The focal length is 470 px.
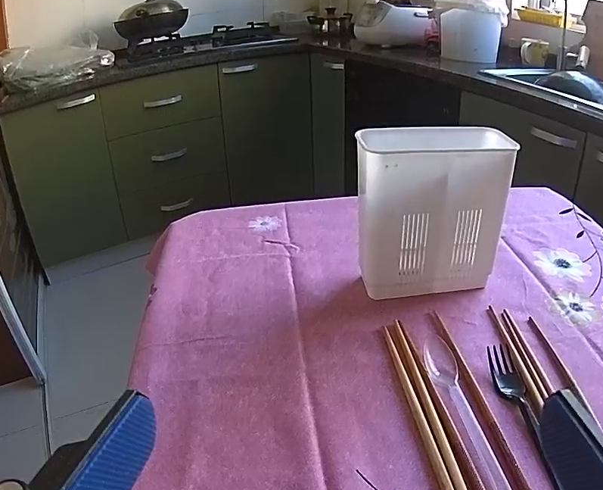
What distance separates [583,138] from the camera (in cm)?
83.3

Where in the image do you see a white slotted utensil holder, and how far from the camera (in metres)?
(436, 214), 0.404 metres

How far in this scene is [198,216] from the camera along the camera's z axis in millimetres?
637

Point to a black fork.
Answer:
(508,388)

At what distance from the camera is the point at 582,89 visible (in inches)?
39.56

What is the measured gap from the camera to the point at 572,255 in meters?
0.503

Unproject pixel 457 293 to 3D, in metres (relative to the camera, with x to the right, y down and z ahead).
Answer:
(0.159, 0.049, 0.456)

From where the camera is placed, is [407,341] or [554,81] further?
[554,81]

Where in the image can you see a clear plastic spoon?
[446, 369]

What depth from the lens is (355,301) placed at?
1.492ft

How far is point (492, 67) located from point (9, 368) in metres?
1.771

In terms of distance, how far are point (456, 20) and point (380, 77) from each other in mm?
320

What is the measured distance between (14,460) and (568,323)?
136.6 cm

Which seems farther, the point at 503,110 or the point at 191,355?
the point at 503,110

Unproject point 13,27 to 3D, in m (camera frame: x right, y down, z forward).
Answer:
(-1.338, -0.995, 1.660)

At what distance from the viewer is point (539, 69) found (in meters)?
1.256

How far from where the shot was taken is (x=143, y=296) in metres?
1.686

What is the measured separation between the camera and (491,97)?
1048mm

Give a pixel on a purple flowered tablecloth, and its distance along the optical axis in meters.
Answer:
(275, 415), 0.338 meters

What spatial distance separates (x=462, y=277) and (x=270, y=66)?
5.160ft

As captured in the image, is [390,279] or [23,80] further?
[23,80]
